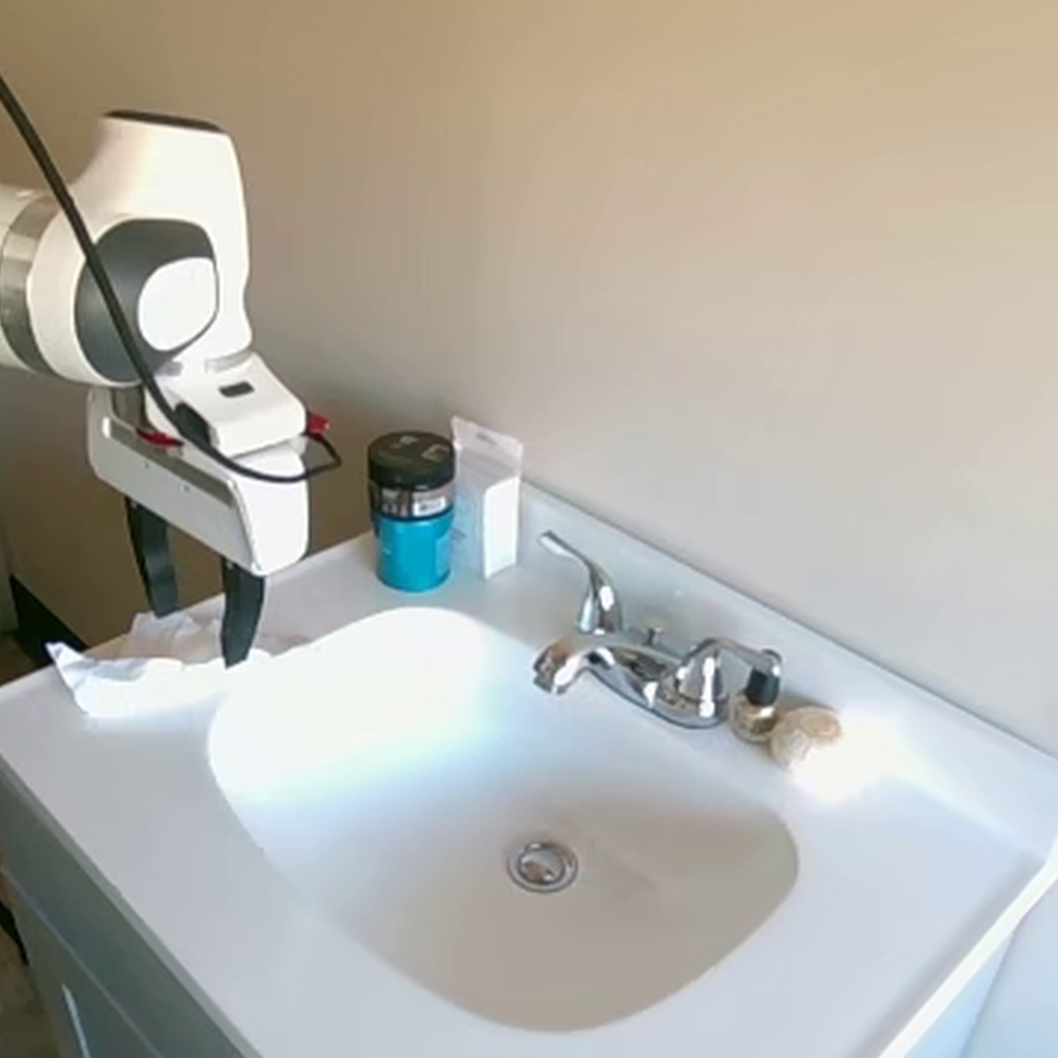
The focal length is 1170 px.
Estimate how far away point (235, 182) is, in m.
0.670
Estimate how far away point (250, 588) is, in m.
0.769
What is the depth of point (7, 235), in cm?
58.2
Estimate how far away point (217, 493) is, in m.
0.725
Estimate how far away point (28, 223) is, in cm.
58.2
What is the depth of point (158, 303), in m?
0.603
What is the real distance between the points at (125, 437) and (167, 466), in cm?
5.0
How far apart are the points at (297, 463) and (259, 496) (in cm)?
3.4
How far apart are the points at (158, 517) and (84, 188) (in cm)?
26.2
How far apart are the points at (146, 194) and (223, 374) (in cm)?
12.1
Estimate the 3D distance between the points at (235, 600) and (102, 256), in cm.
25.4
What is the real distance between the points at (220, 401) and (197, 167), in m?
0.129
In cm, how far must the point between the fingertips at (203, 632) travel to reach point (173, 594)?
4.2
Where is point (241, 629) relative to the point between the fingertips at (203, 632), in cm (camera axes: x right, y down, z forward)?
3.8, -0.3, -4.7
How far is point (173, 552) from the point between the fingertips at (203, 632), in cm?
6.1
